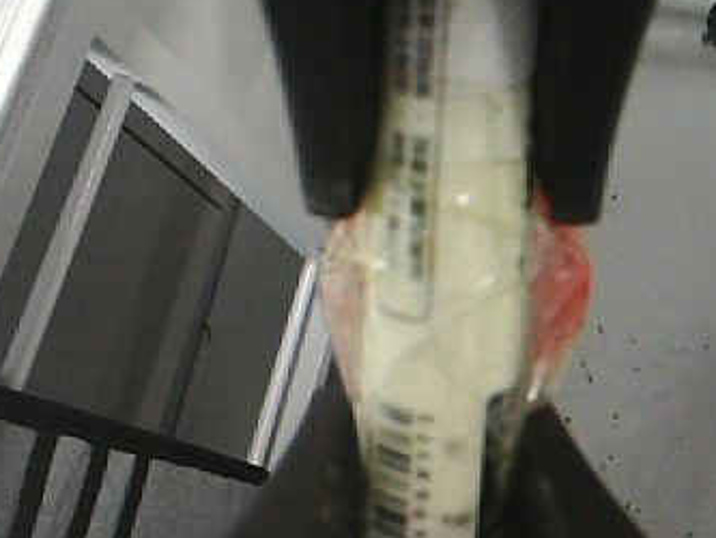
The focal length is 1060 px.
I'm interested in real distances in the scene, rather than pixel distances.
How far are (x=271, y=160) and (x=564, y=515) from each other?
51.7 cm

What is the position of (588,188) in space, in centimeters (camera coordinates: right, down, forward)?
(2.0, -0.7, 9.2)

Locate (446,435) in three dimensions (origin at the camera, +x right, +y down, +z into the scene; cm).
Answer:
(0.8, 1.5, 9.5)

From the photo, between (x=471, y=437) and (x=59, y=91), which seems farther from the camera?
(x=59, y=91)

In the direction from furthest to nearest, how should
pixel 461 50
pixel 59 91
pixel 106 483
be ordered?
pixel 106 483 → pixel 59 91 → pixel 461 50

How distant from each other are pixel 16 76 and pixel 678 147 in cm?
89.3

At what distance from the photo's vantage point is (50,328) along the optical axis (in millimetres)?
445

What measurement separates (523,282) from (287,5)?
3.1 centimetres

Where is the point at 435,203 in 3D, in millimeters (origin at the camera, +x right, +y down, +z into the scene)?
(6, -5, 89)

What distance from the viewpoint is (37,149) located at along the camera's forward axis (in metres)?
0.381

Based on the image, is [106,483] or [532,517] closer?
[532,517]

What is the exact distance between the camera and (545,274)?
0.096 m

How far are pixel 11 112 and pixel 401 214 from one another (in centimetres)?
26.8

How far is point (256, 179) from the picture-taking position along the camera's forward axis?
22.64 inches

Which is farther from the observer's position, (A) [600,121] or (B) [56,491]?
(B) [56,491]

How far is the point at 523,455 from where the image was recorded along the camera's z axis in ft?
0.323

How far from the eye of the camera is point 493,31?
8.4 cm

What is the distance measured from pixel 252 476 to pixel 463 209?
1.859 ft

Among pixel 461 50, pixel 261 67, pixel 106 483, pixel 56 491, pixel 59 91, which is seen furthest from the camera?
pixel 261 67

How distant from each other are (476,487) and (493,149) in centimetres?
3.1

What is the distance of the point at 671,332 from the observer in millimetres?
1045

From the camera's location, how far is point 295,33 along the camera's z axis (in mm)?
85

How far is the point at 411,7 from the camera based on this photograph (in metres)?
0.085
